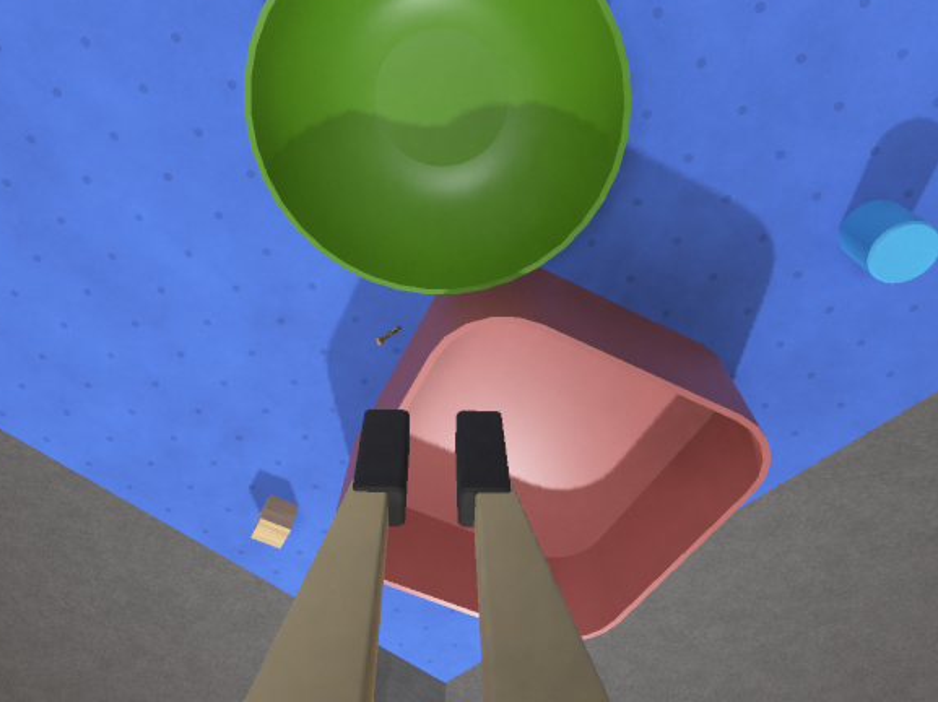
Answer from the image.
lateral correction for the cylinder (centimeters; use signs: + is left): -22.9
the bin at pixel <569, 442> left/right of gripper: right
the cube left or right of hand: left
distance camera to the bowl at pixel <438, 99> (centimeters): 33.0
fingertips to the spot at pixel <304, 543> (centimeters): 44.3
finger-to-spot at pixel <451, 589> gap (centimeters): 36.7
